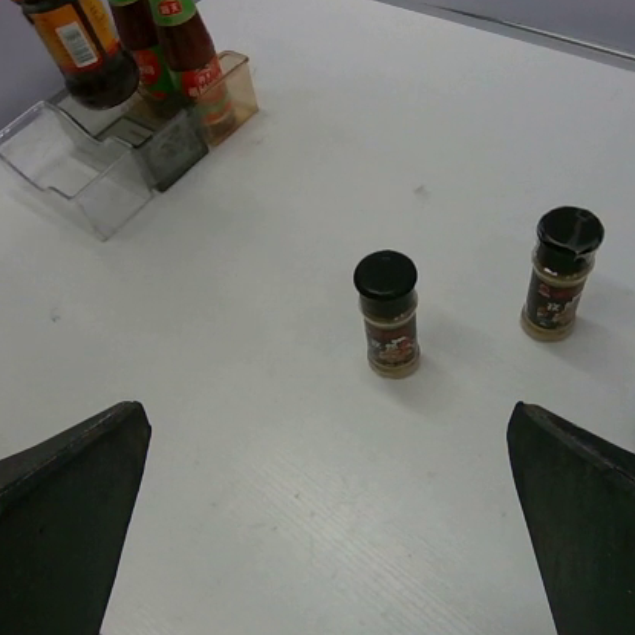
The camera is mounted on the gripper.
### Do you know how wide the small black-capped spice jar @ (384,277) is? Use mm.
The small black-capped spice jar @ (384,277) is roughly 34 mm across.

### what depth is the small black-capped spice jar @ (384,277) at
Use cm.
The small black-capped spice jar @ (384,277) sits 38 cm from the camera.

